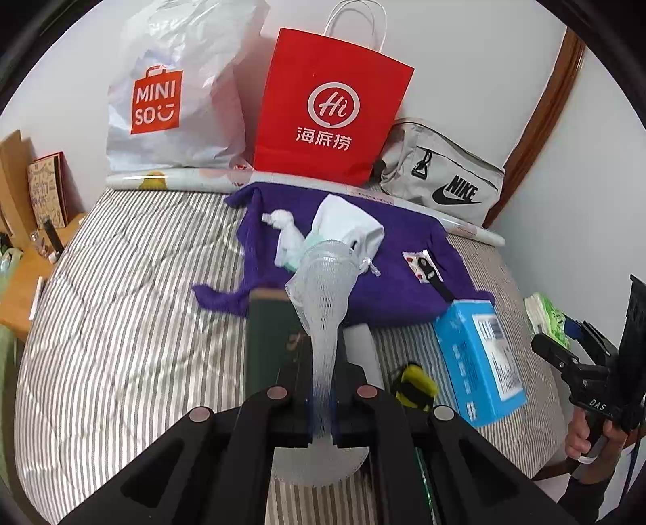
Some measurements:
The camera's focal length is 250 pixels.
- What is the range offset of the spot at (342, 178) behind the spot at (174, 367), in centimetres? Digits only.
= 25.3
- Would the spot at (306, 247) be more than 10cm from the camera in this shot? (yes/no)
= Yes
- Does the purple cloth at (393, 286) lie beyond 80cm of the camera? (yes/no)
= No
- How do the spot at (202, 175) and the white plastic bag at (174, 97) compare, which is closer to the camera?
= white plastic bag at (174, 97)
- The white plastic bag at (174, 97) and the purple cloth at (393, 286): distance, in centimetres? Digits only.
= 40.5
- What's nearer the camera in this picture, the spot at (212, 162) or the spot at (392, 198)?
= spot at (212, 162)
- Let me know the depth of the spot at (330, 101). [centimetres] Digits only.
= 32.2
